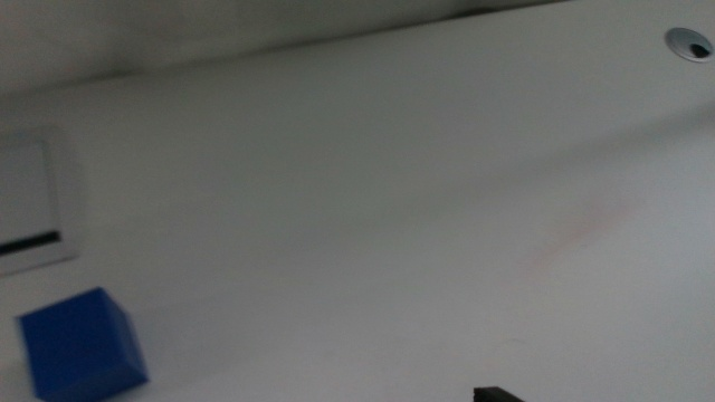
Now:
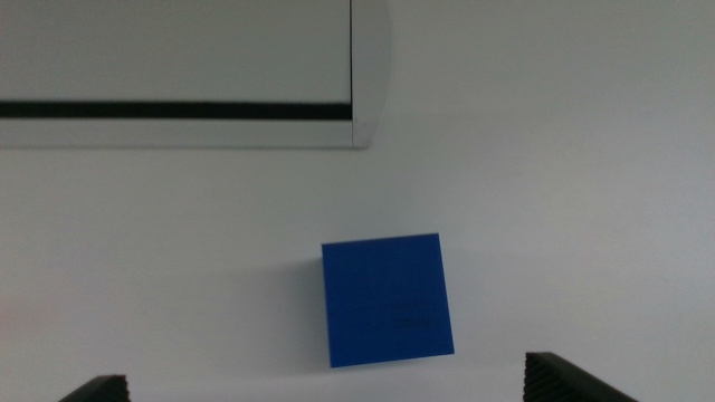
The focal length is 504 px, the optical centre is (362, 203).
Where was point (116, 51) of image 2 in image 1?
out of view
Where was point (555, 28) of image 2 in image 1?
[263, 100]
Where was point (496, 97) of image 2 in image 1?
[233, 148]
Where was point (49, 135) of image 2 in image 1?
out of view
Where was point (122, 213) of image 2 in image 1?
out of view
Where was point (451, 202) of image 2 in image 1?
[214, 218]
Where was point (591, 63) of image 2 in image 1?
[288, 114]
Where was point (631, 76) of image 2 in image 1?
[314, 115]
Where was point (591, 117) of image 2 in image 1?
[294, 144]
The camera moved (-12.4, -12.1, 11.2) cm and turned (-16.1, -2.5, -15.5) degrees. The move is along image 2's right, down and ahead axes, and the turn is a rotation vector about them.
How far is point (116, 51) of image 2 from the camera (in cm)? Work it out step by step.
Match in image 1: out of view, so can't triangulate
Depth by eye ≈ 26.8 cm
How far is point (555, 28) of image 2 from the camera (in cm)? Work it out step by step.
Match in image 1: (263, 100)
Lens distortion: small
Without the rotation = (263, 100) rotated by (16.1, 2.5, 15.5) degrees = (331, -81)
Shift in x = 331 - 555 = -224 px
Pixels from centre = 331 - 362 = -31 px
Depth = (focal length · move right - pixels from centre · move ahead) / shift = (504 · (-12.4) - (-31) · 11.2) / (-224) = (-6249.6 - (-347.2)) / (-224) = -5902.4 / (-224) = 26.3 cm
